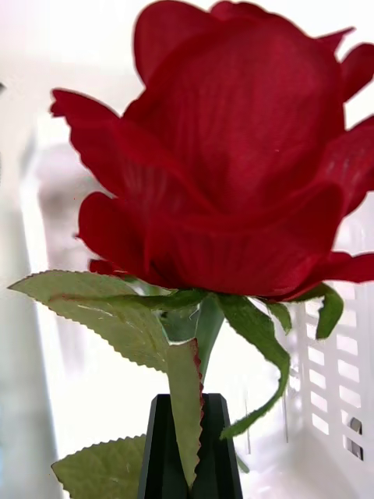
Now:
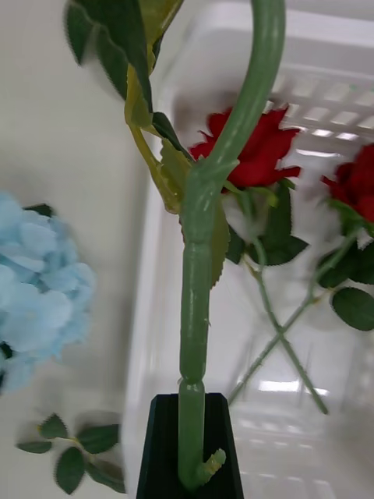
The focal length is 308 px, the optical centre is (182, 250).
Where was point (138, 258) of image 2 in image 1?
[44, 364]
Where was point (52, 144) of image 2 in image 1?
out of view
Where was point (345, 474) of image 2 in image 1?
out of view
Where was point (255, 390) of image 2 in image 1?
hidden
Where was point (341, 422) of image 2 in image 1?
[288, 450]
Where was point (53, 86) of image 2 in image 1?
out of view
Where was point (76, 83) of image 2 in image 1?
out of view
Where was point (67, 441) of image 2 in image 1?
out of view
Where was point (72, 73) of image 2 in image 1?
out of view
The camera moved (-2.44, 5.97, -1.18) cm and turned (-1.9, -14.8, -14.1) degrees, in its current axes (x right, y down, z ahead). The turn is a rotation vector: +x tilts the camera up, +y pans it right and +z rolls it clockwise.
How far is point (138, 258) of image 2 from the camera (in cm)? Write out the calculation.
Same point in image 1: (44, 364)
Lens distortion: small
With the camera's turn undone = (44, 364) rotated by (1.9, 14.8, 14.1) degrees = (112, 319)
Disparity in y = 319 - 258 = 61 px
Pixels from centre = 319 - 250 = 69 px
Depth = (focal length × move down - pixels from centre × move ahead) / disparity = (308 × 5.97 - 69 × (-1.18)) / 61 = (1838.76 - (-81.42)) / 61 = 1920.18 / 61 = 31.5 cm
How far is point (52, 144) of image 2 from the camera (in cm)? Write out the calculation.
Same point in image 1: out of view, so can't triangulate
Estimated depth ≈ 29.7 cm
